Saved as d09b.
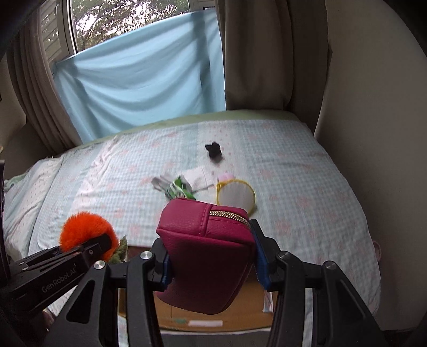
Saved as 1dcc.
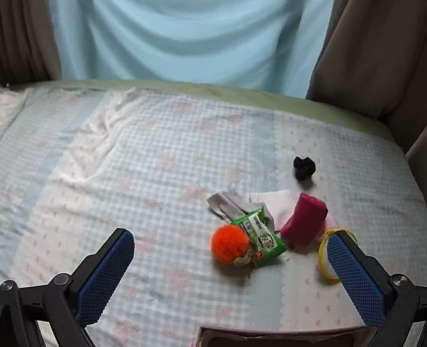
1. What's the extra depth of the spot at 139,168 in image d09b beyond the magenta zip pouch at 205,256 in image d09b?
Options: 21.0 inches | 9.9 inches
21.0 inches
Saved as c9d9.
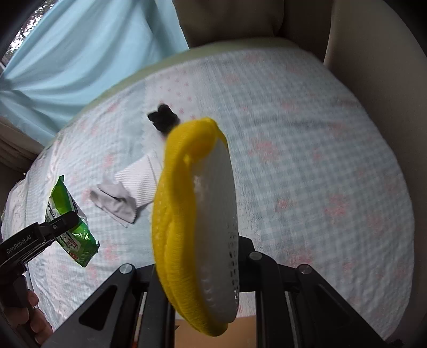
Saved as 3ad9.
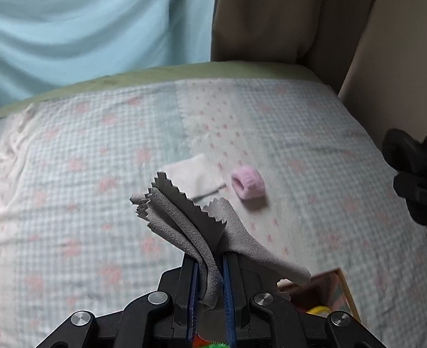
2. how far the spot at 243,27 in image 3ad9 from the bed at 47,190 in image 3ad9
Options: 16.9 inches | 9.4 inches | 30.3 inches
30.3 inches
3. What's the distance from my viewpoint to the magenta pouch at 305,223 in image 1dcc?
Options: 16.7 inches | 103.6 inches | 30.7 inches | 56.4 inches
16.7 inches
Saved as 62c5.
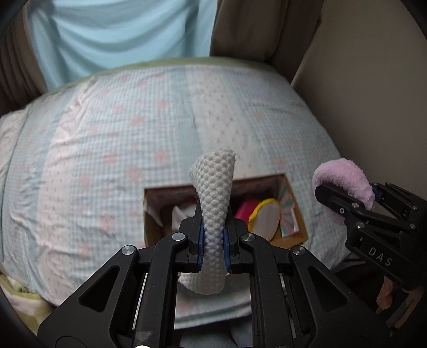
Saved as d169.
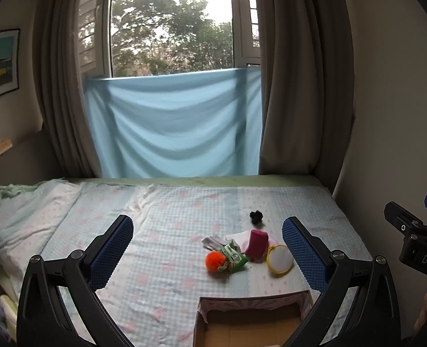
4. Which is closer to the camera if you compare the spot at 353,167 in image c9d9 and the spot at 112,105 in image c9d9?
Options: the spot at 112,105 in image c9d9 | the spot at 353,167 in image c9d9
the spot at 353,167 in image c9d9
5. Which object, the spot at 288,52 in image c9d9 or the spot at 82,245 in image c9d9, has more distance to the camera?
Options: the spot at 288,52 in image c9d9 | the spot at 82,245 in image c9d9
the spot at 288,52 in image c9d9
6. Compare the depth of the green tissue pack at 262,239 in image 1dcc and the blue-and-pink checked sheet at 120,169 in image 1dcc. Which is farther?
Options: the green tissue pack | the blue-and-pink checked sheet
the blue-and-pink checked sheet
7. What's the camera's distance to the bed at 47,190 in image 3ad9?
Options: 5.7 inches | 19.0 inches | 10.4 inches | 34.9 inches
19.0 inches
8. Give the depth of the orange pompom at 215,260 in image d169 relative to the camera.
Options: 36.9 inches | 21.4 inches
21.4 inches
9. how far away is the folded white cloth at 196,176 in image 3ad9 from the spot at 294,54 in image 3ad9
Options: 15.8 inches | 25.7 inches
25.7 inches
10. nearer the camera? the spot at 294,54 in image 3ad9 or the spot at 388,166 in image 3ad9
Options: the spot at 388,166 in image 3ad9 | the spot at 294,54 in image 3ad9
the spot at 388,166 in image 3ad9
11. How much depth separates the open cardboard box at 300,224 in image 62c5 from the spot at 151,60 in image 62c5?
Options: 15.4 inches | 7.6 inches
15.4 inches
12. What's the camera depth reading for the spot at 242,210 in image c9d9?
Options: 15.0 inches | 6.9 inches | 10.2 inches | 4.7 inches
10.2 inches
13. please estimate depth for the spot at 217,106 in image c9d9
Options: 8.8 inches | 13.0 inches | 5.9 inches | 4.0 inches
13.0 inches
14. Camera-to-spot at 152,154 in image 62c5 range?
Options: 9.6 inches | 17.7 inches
17.7 inches
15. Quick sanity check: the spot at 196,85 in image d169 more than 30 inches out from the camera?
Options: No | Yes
Yes
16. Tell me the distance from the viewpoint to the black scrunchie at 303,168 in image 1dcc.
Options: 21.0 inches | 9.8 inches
21.0 inches
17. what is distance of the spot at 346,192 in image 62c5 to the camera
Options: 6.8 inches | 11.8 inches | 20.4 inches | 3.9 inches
3.9 inches
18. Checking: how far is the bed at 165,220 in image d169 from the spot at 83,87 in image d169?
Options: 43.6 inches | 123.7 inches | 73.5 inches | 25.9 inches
43.6 inches
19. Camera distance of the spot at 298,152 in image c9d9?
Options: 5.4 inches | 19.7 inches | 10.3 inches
10.3 inches
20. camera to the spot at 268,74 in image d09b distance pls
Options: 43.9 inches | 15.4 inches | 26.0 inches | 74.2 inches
26.0 inches
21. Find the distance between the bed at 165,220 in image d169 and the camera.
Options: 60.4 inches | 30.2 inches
30.2 inches
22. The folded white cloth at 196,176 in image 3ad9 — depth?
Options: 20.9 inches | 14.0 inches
20.9 inches
